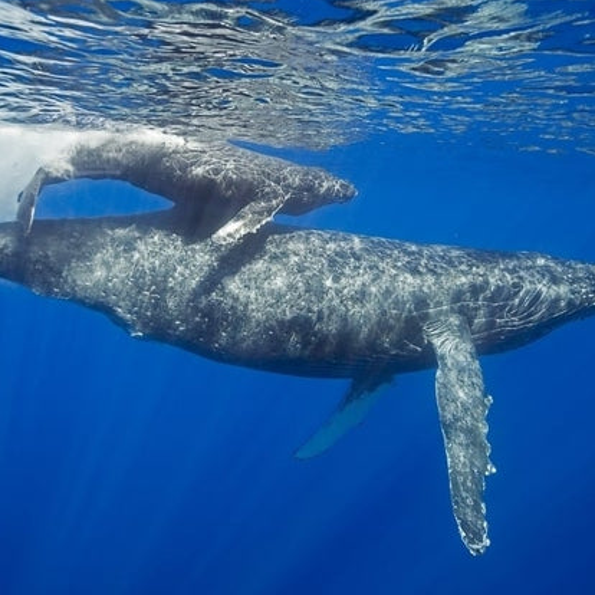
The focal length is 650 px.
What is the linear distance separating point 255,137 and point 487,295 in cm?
1445

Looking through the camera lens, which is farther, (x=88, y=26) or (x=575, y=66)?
(x=575, y=66)

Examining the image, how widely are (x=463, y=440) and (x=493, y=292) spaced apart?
3155mm

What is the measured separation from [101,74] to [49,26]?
2891 millimetres

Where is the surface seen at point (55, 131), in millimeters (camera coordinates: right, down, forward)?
(-8314, -5697, 21877)

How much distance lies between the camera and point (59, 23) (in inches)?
469

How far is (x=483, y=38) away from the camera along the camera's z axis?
13.8 metres

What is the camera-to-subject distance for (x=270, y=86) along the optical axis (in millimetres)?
16635

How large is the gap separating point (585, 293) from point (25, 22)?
37.5ft

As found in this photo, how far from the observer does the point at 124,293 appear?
10.1 metres

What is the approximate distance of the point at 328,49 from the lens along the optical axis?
45.8 feet

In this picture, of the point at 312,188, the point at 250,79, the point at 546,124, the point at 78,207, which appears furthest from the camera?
the point at 78,207

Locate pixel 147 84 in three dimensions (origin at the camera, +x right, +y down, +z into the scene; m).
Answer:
(-3.70, -5.25, 15.71)

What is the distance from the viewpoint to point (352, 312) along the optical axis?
10277 mm

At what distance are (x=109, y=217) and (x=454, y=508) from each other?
7157mm

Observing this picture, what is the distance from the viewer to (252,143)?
24625mm

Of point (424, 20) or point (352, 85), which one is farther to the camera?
point (352, 85)

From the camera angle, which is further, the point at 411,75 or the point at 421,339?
the point at 411,75

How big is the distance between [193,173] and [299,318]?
2.83 meters

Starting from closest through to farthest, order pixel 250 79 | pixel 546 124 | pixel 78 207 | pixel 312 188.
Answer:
pixel 312 188 < pixel 250 79 < pixel 546 124 < pixel 78 207

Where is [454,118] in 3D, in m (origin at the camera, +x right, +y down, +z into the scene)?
(5.59, -6.37, 23.12)

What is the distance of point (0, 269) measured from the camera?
1014cm

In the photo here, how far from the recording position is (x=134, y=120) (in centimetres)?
1957
